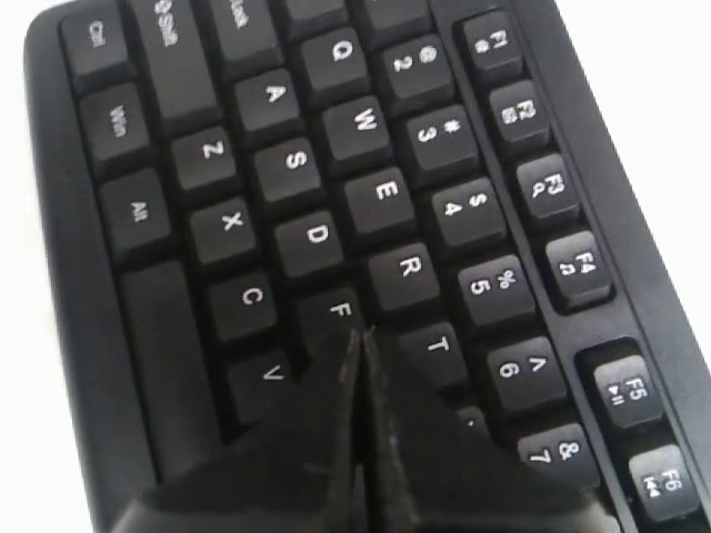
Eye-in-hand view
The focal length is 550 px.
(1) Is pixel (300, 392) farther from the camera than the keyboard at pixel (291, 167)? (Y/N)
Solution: N
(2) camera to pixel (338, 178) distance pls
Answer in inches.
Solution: Approximately 5.2 in.
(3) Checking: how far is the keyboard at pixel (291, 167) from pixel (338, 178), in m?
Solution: Roughly 0.012 m in a straight line.
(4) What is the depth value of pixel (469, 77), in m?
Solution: I'd say 0.134 m.
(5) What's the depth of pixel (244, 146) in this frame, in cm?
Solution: Pixel (244, 146) sits about 13.6 cm away.
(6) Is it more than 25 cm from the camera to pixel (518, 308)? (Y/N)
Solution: N
